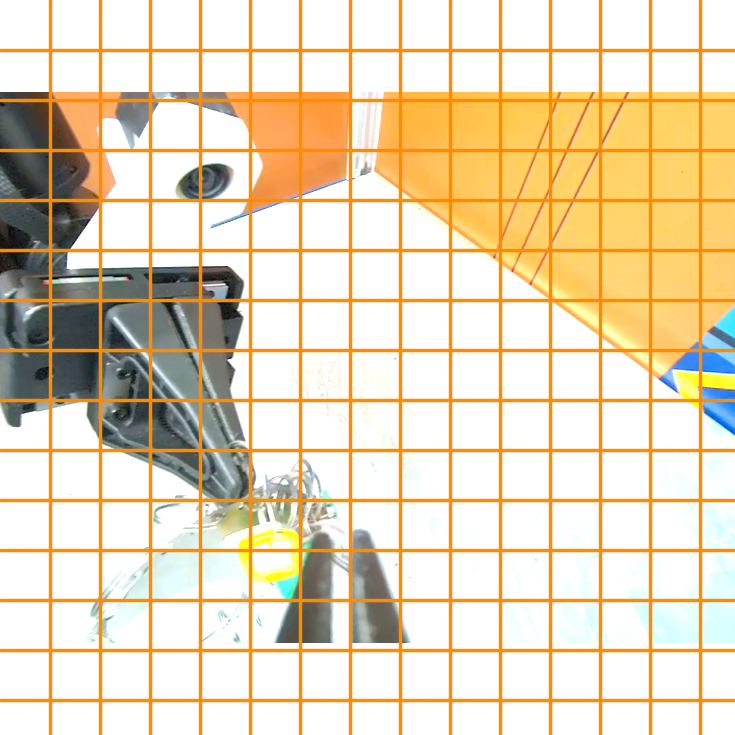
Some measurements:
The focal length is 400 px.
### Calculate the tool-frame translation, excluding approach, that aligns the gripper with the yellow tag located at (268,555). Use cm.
left by 2.3, down by 4.0

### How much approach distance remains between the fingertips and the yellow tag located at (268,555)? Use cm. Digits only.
2.7

